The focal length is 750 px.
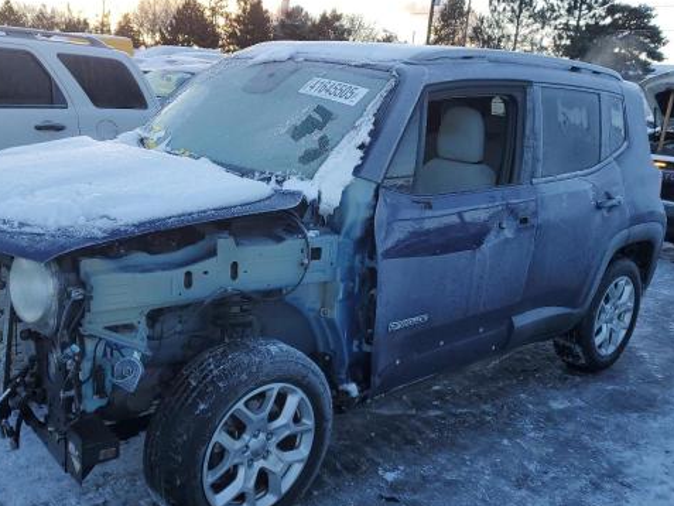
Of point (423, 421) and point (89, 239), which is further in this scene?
point (423, 421)

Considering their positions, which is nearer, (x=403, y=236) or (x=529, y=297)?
(x=403, y=236)

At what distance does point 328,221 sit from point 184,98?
1.66 metres

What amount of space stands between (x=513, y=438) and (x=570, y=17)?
5153 centimetres

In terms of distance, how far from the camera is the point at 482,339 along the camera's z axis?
3949 mm

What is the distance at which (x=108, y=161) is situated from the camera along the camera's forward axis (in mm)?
3315

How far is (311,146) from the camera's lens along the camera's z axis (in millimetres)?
3429

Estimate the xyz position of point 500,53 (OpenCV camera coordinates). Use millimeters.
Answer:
(881, -1074, 4121)

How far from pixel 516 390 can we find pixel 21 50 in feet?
16.9

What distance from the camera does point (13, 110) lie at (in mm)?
6516

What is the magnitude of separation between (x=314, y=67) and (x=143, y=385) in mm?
1876

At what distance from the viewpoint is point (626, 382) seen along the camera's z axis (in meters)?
5.05

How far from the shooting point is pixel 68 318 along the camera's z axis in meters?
2.49

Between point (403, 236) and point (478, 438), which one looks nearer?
point (403, 236)

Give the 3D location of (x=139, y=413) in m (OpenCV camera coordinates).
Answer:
(-0.79, 0.64, 2.97)

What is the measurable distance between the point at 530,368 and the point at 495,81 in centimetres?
217

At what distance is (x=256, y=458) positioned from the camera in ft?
9.64

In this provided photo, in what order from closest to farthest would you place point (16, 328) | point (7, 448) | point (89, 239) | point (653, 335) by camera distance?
point (89, 239) → point (16, 328) → point (7, 448) → point (653, 335)

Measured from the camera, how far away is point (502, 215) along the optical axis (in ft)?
12.4

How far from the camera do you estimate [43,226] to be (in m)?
2.54

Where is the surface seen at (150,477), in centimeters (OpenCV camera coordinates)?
(-70, 84, 276)

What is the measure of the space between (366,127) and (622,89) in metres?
2.38

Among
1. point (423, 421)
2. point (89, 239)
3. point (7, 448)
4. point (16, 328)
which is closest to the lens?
point (89, 239)
